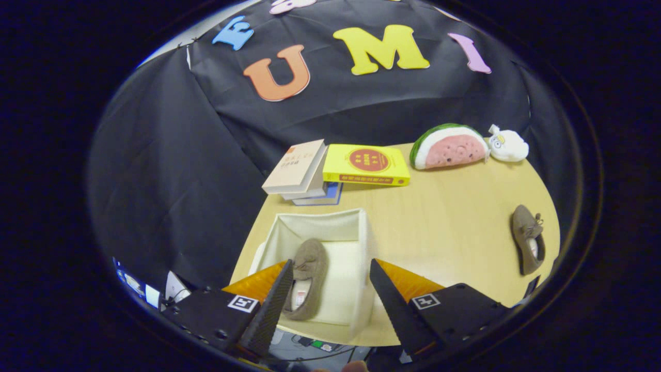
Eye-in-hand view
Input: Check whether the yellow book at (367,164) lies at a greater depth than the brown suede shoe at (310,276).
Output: yes
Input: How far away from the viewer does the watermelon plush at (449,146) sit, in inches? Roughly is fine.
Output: 16 inches
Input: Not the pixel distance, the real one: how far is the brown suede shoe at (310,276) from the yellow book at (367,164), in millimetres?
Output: 397 millimetres
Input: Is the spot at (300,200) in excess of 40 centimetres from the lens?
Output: yes
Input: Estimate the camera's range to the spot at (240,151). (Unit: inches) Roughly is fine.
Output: 34 inches
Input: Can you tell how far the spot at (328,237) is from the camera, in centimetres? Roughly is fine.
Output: 38 centimetres
